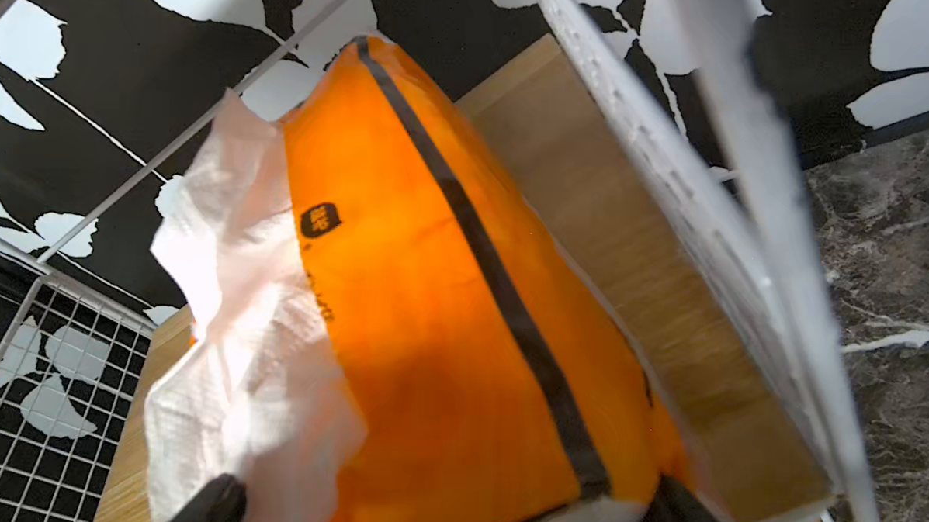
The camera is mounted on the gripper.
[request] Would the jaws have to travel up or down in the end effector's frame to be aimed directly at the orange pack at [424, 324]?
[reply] Up.
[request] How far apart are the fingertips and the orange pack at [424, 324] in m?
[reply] ~0.029 m.
